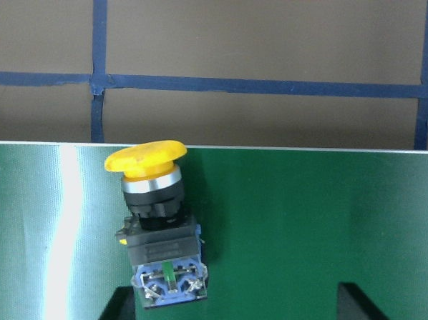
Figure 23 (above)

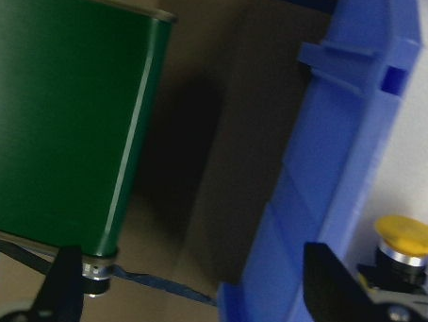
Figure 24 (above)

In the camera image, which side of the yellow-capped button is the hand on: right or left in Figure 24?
Left.
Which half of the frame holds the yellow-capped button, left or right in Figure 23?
Left.
